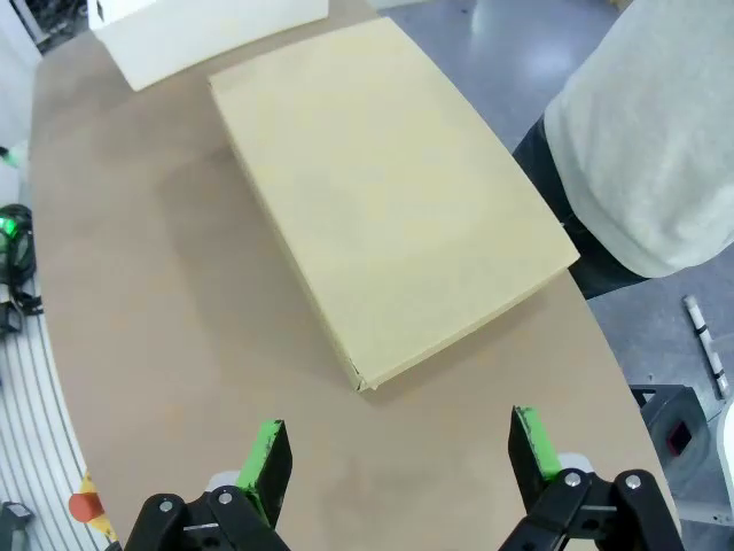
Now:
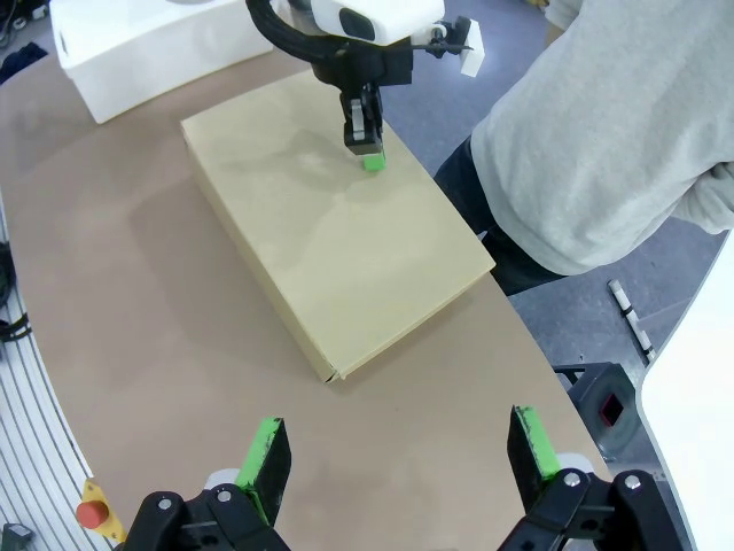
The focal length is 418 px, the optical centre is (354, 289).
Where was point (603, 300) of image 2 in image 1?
[677, 316]
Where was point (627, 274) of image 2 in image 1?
[703, 291]
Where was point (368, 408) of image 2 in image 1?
[409, 422]
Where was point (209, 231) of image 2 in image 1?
[241, 203]
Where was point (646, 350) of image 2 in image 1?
[717, 374]
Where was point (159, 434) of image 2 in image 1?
[164, 428]
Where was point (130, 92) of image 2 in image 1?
[168, 57]
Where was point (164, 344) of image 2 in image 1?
[179, 328]
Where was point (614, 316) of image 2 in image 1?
[687, 335]
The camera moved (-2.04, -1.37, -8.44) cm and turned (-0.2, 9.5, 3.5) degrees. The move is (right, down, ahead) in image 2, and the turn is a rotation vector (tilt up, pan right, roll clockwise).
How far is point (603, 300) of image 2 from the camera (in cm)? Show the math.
In image 1: (677, 316)
Lens distortion: too large to triangulate
Depth by eye ≈ 154.4 cm
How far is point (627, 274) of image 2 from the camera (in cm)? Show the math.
In image 1: (703, 291)
Lens distortion: too large to triangulate
Depth by eye ≈ 158.8 cm
